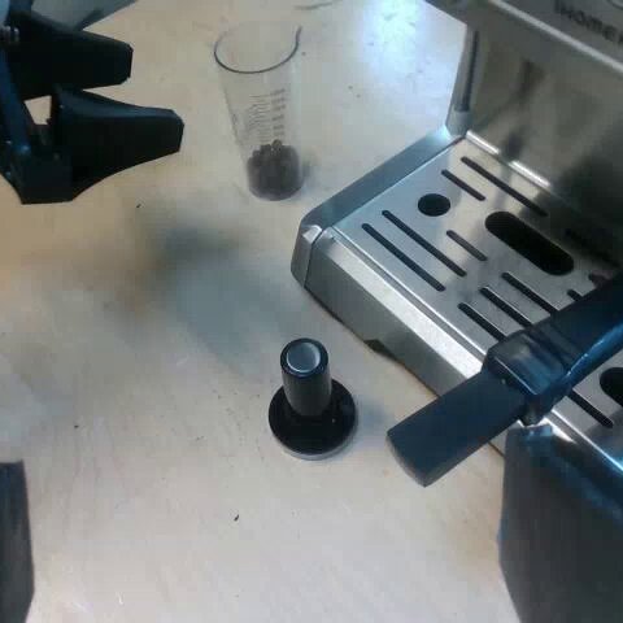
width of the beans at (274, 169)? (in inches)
Best guess: 1.5 inches.
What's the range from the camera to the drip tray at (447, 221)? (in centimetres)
About 46.2 centimetres.
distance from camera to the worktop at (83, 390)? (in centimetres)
Maybe 49.7 centimetres.
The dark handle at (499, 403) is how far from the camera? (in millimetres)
About 279 millimetres.
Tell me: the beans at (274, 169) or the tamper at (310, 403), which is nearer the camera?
Pretty sure it's the tamper.
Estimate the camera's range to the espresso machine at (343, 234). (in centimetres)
46.6 centimetres from the camera.
